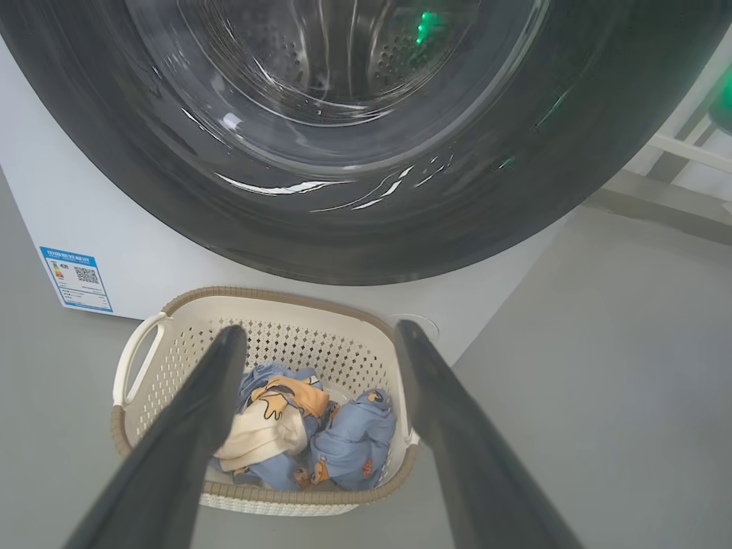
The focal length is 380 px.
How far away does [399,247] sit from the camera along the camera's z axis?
0.366m

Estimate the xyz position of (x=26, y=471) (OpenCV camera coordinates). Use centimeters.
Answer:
(-35.2, 20.6, 35.2)

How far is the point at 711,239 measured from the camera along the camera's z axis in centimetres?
121.9

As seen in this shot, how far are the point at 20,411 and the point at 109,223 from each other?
241 mm

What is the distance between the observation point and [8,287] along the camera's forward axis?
0.482 m

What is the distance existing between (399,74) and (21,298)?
0.573m

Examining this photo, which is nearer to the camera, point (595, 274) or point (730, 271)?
point (595, 274)

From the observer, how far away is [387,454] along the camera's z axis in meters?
0.400

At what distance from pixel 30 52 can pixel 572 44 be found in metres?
0.385

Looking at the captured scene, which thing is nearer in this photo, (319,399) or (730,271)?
(319,399)

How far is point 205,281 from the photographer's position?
1.461 feet

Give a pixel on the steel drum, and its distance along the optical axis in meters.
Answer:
[317,54], 0.327 meters

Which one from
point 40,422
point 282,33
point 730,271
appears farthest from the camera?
point 730,271

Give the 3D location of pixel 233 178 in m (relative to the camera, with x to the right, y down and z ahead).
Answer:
(-0.118, -0.086, 0.325)

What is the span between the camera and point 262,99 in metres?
0.341

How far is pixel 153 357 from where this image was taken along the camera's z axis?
0.366 m

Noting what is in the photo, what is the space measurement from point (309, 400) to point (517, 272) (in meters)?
0.277

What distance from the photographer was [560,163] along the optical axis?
0.310 m
